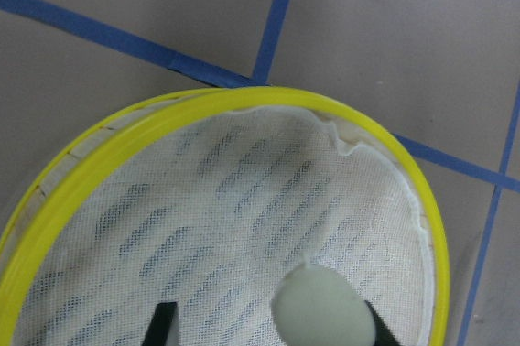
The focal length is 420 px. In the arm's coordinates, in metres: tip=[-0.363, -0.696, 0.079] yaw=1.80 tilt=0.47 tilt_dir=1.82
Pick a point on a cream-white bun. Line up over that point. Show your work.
Cream-white bun: pixel (323, 318)
Spot straight below the gripper: (262, 321)
Gap right in the picture ≈ 0.008 m
Gap up in the picture ≈ 0.009 m
Picture right, in the arm's axes = (cos(yaw), sin(yaw)) = (cos(1.80), sin(1.80)) = (-0.227, 0.974)
Picture up, in the arm's axes = (-sin(yaw), cos(yaw)) = (-0.974, -0.227)
Move = gap right × picture right + gap up × picture up = 0.008 × (-0.227, 0.974) + 0.009 × (-0.974, -0.227) = (-0.011, 0.006) m
Goal = tip + move = (-0.363, -0.696) + (-0.011, 0.006) = (-0.374, -0.690) m
Distance to move = √((-0.011)² + 0.006²) = 0.013 m
Already lined up (within 0.02 m)? 0.013 < 0.02, so yes
